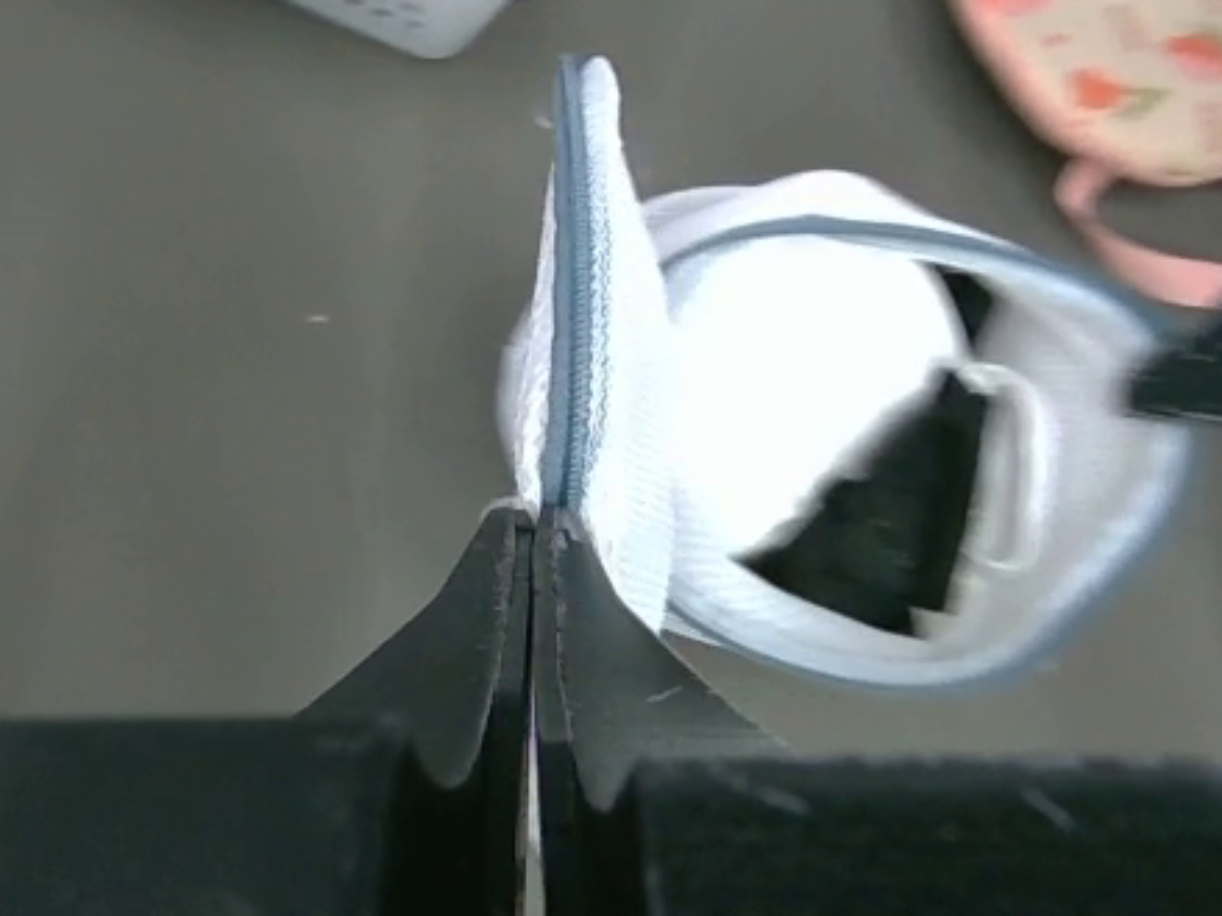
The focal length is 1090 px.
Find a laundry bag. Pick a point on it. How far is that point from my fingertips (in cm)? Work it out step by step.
Where the fingertips would meet: pixel (533, 537), depth ≈ 14.9 cm
Laundry bag: pixel (708, 341), depth ≈ 29.2 cm
Forward = object depth − fingertip depth = 29.2 − 14.9 = 14.3 cm
Right of the fingertips ≈ 4.8 cm
Down from the fingertips ≈ -3.4 cm
Distance = √(forward² + right² + down²) = √(14.3² + 4.8² + (-3.4)²) = 15.5 cm
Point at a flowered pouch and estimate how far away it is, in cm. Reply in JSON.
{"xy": [1176, 26], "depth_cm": 45.7}
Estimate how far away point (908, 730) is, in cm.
39.4
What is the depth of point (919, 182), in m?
0.469
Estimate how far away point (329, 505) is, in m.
0.375
